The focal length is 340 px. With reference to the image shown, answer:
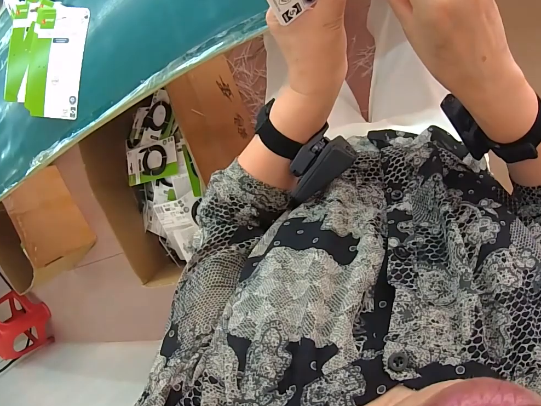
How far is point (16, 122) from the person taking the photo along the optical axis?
0.542m

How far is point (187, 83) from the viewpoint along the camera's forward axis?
793mm

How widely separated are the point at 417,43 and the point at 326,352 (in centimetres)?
20.9

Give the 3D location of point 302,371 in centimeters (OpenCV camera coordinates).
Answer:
(1.8, 10.3, 18.6)

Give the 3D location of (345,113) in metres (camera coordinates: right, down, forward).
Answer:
(0.125, -0.148, 0.537)

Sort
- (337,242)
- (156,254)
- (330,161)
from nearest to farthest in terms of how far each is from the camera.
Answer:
(337,242) → (330,161) → (156,254)

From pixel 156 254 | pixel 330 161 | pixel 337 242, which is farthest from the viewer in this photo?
pixel 156 254

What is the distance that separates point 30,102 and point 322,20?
529mm

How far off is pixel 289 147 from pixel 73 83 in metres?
0.405

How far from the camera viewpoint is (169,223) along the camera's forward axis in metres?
0.883

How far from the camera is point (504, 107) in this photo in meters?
0.189

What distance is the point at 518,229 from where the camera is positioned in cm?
21.7

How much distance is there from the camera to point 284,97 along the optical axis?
0.291 metres

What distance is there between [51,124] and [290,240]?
0.500 m

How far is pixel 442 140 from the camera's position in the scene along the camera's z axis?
394 millimetres

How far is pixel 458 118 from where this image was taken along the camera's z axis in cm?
25.9

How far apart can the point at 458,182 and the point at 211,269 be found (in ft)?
0.797

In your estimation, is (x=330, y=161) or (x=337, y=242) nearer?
(x=337, y=242)

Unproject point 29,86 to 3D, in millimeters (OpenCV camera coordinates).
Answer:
(-432, -192, 456)

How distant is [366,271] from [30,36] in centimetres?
62.3

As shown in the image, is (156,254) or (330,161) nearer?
(330,161)

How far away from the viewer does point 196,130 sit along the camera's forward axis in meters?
0.754
